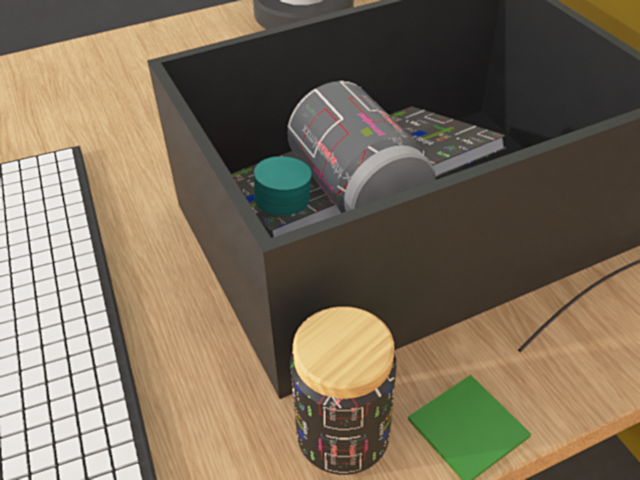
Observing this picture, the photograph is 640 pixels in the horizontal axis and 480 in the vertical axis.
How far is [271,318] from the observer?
0.496 m

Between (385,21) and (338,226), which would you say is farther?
(385,21)

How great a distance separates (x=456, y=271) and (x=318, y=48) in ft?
0.853

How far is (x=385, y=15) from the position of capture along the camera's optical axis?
68.6cm

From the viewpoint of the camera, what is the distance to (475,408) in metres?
0.553

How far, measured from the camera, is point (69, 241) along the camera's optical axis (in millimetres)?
677

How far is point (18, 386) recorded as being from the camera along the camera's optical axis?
56.2 centimetres

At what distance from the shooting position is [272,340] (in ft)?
1.687

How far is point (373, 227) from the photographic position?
482 mm

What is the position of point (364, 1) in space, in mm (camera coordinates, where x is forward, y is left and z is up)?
(1043, -65, 351)

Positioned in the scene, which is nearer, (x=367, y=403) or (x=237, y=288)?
(x=367, y=403)

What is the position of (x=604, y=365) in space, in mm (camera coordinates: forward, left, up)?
(585, -235, -103)

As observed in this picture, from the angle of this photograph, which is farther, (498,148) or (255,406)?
(498,148)

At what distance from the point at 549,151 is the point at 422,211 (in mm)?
108

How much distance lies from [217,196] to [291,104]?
0.212 meters

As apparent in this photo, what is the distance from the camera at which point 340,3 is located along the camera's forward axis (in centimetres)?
96.6

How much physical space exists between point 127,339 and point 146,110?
1.136 feet
